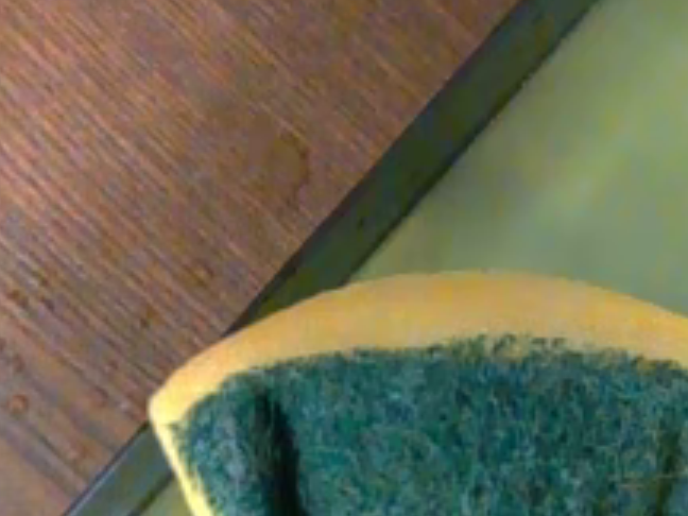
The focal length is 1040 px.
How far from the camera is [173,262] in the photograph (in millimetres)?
206

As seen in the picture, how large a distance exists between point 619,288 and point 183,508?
0.311 feet

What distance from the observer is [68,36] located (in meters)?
0.208

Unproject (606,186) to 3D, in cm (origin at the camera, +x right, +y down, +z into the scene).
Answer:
(5.1, -1.4, 20.1)

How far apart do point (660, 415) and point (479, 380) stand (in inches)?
0.61

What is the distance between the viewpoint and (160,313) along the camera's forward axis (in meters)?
0.205

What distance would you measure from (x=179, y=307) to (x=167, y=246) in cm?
1.2

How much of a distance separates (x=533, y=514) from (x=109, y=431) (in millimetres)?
141

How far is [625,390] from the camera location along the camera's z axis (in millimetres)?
80

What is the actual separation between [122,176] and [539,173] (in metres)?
0.080

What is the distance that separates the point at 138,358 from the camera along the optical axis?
20.5 cm

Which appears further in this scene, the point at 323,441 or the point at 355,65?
the point at 355,65

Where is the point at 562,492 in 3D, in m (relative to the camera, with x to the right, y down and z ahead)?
(0.017, 0.018, 0.078)

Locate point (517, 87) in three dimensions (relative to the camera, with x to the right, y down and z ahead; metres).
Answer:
(0.034, -0.032, 0.200)

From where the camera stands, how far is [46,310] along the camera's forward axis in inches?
8.11

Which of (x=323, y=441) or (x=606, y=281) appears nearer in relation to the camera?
(x=323, y=441)

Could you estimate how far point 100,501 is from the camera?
17.4cm

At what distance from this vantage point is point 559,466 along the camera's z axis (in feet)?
0.256

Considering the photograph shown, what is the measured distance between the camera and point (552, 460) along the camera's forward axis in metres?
0.078
